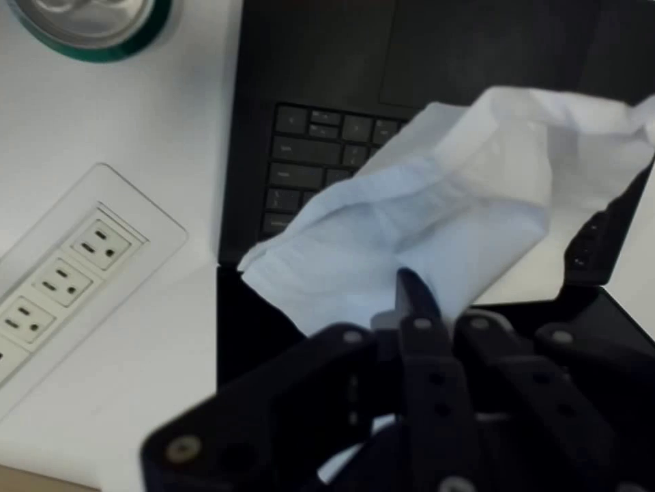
> Tell me how far into the scene the point at (x=604, y=313) sits, measured from the camera.
Somewhere near 16.6 inches.
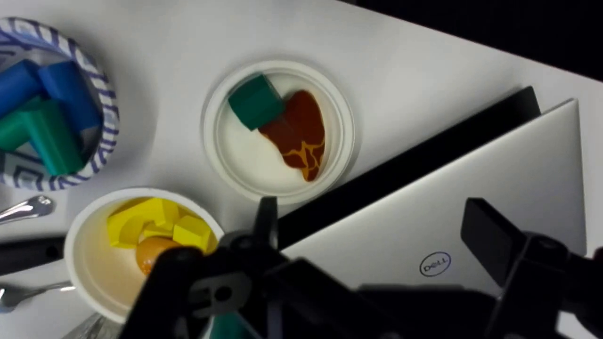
> Tell me how far into the scene the patterned bowl at (x=110, y=123) sits, measured from the camera.
Somewhere near 12.1 inches.
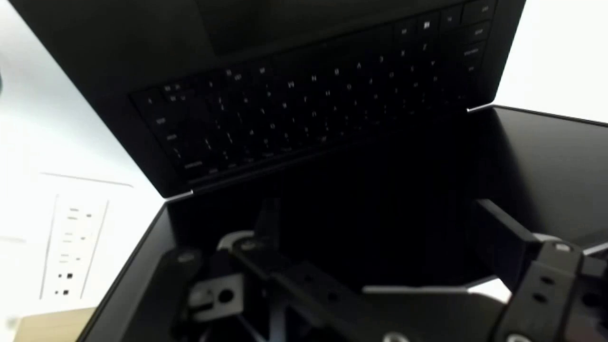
> Tell me how far into the scene the keyboard at (x=309, y=102) sits, measured from the camera.
Somewhere near 11.7 inches.
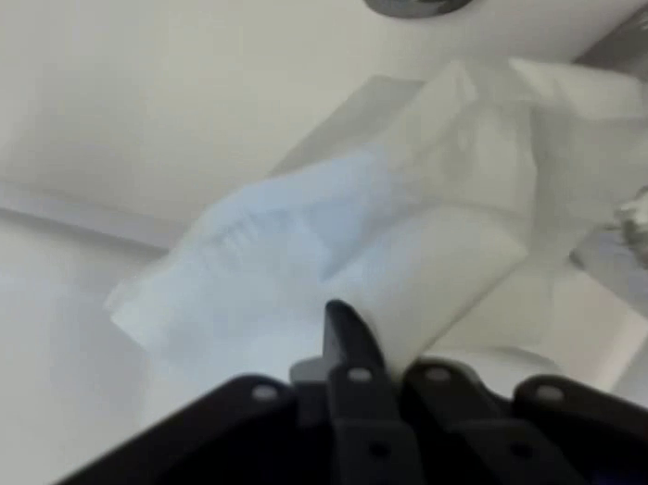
> Tell me how far into the scene the towel at (x=303, y=252) sits, measured from the camera.
Somewhere near 6.7 inches.
